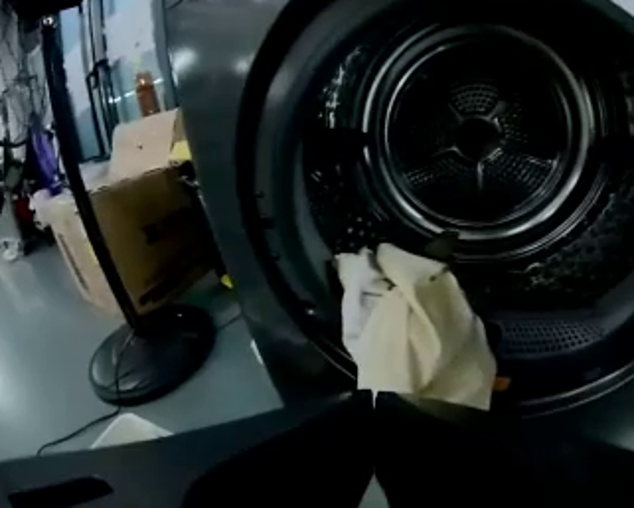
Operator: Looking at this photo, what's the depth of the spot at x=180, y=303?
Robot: About 108.2 cm.
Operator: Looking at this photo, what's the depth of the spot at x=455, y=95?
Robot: About 55.3 cm.
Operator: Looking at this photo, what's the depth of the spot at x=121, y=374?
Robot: About 75.7 cm.
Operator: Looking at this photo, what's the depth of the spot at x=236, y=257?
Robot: About 35.9 cm.
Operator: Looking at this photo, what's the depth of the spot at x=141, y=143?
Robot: About 120.3 cm.
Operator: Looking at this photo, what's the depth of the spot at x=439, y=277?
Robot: About 31.7 cm.
